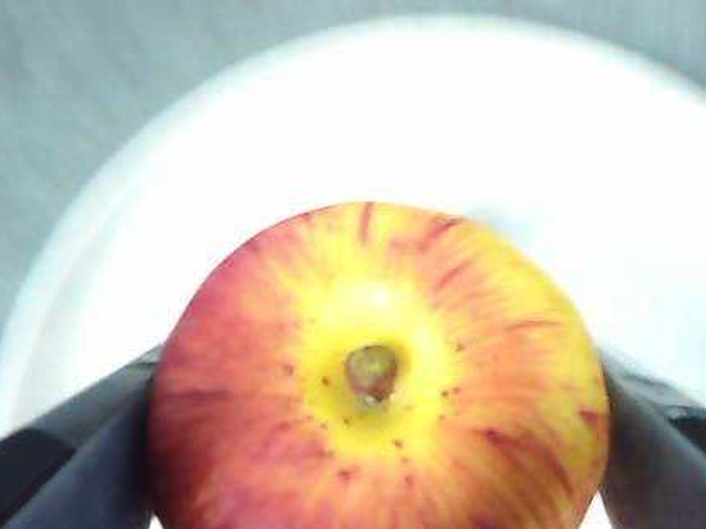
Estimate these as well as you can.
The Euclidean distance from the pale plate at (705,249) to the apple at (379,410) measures 12.6 cm.
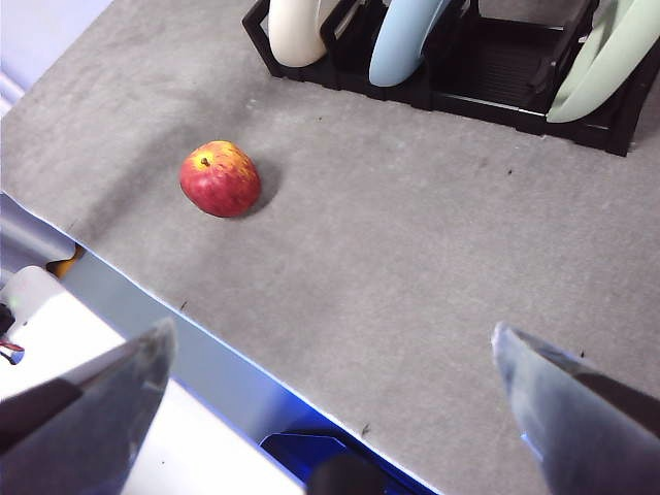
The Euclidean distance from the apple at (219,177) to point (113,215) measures 19.2 cm.
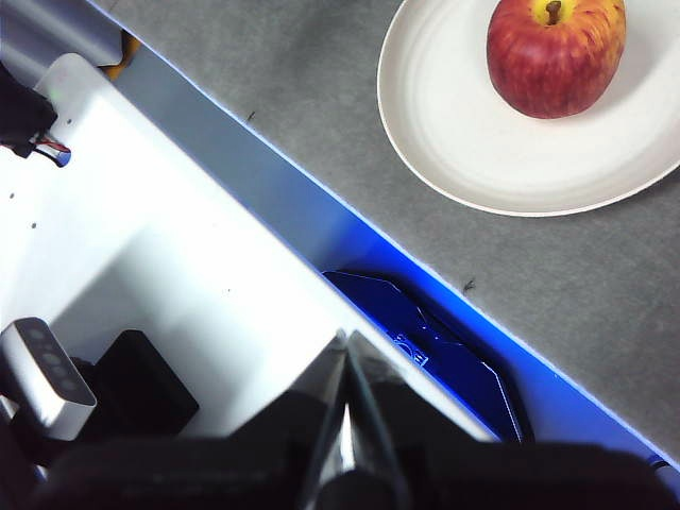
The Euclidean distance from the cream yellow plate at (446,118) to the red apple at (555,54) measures 9.1 cm.
